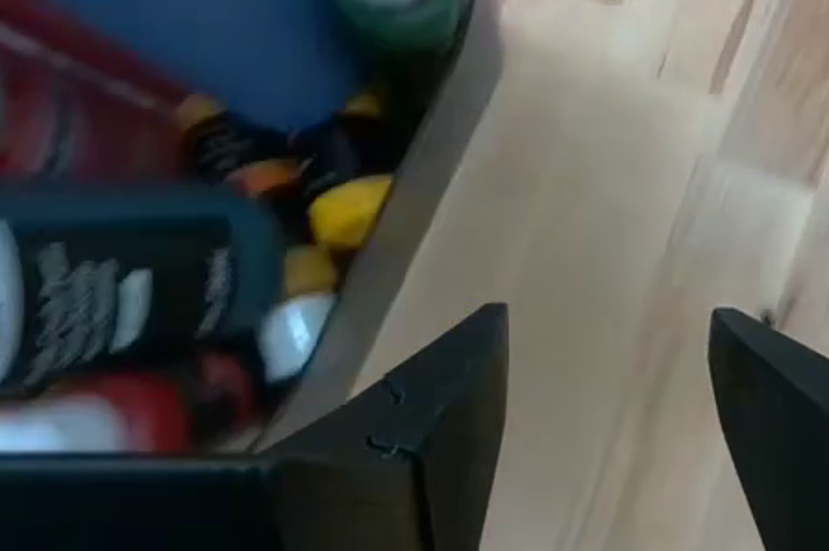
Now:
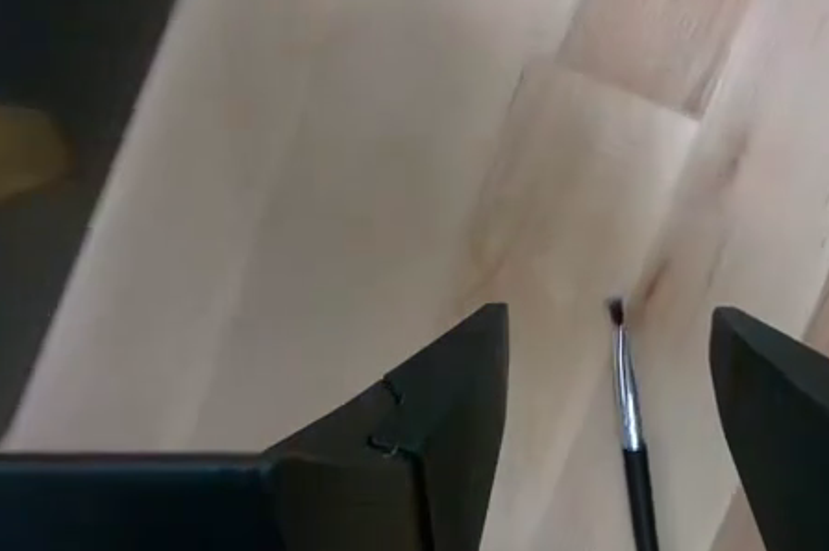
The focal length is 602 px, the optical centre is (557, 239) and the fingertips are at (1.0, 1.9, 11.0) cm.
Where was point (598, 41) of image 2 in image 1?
[744, 142]
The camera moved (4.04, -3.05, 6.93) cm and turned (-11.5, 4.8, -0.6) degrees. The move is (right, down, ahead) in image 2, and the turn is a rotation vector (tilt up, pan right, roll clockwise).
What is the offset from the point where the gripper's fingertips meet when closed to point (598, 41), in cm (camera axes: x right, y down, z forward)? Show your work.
Same point in image 1: (744, 142)
Lens distortion: small
With the camera's turn undone = (744, 142) rotated by (11.5, -4.8, 0.6) degrees = (700, 18)
Shift in x = 700 - 598 = 102 px
Pixels from centre = 700 - 557 = 143 px
Depth = (focal length * move right - pixels from centre * move ahead) / shift = (602 * 4.04 - 143 * 6.93) / 102 = (2432.08 - 990.99) / 102 = 1441.09 / 102 = 14.1 cm
Right of the camera = (x - centre x) * depth / focal length = (598 - 557) * 14.1 / 602 = 1.0 cm
Down from the camera = (y - centre y) * depth / focal length = (41 - 239) * 14.1 / 602 = -4.6 cm
From the fingertips = (right, down, depth) - fingertips = (1.0, -4.6, 14.1) - (1.0, 1.9, 11.0) = (0.0, -6.5, 3.1) cm
If I closed now, would that point be between the fingertips? no
